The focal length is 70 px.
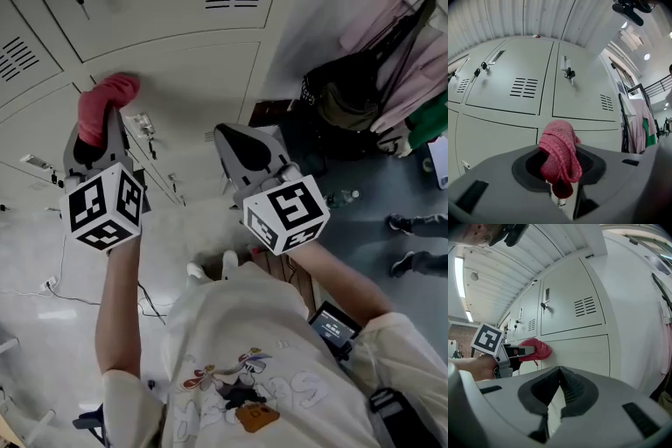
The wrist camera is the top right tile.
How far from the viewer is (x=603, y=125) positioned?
0.200m

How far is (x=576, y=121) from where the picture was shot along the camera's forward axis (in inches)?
6.94

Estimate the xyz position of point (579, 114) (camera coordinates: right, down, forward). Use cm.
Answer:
(5.5, 0.8, 18.4)

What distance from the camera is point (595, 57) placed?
0.323 m

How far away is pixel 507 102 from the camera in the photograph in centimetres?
13.8

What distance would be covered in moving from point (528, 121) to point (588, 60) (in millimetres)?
397

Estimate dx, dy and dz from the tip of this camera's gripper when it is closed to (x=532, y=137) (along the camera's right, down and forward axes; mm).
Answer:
(-64, 7, 26)

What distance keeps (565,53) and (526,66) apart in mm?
195

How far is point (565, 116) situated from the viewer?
0.560 feet

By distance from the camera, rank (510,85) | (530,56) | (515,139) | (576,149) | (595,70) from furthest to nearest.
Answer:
(595,70), (530,56), (510,85), (515,139), (576,149)

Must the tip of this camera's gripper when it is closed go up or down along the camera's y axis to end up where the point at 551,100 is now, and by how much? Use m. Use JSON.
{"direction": "up", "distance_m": 0.082}

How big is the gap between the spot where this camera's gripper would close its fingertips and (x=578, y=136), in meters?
0.075

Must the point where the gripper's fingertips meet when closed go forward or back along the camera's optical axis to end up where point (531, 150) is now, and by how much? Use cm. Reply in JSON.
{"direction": "back", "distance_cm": 3.9}

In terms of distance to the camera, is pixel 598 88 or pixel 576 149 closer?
pixel 576 149

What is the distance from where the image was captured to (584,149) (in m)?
0.080

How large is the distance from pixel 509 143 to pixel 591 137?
0.215 meters

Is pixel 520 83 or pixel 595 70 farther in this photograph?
pixel 595 70

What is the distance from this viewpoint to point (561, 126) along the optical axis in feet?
0.322

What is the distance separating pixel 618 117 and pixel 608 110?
0.068 m

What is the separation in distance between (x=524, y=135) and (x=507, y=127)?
0.045 metres

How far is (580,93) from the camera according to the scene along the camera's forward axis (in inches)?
7.99

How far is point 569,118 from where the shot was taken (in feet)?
0.565

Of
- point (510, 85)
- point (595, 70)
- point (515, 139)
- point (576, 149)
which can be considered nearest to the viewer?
point (576, 149)

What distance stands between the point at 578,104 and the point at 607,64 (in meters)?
1.452

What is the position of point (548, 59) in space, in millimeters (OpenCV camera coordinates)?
(-43, -196, 206)

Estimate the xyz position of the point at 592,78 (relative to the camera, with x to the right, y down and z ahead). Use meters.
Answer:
(0.135, -0.140, 0.243)

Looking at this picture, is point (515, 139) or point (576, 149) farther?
point (515, 139)
